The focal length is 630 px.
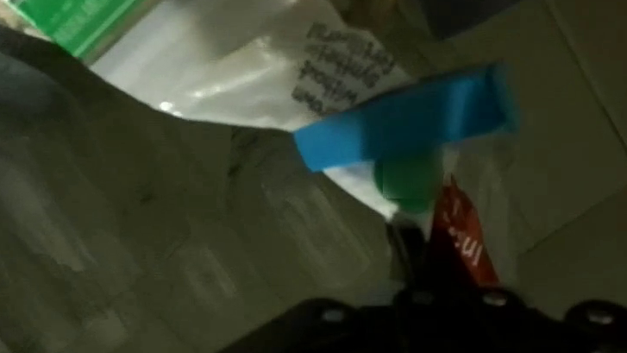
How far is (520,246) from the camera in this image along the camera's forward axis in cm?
43.6

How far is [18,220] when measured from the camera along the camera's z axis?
0.685 feet

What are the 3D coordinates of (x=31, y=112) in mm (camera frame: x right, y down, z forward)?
(-95, -22, 214)

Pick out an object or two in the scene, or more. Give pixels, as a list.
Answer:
- white packet (230, 54)

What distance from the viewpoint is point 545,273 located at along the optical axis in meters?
0.410

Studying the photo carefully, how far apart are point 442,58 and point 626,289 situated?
0.174 m

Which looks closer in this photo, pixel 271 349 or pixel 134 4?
pixel 271 349

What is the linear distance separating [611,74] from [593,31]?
0.101 feet

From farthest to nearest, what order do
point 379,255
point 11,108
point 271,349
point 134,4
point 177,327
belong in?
point 177,327
point 379,255
point 11,108
point 134,4
point 271,349

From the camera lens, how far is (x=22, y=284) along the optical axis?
0.208 meters

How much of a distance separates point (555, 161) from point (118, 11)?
356 mm

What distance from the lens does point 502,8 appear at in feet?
0.924

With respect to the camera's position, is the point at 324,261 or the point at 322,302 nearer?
the point at 322,302

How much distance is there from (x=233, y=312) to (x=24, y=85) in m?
0.212

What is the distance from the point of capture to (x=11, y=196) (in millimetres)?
208

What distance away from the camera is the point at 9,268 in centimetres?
20.7

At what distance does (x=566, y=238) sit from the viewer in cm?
42.4

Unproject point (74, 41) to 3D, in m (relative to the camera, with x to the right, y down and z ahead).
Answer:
(-0.052, -0.029, 0.138)
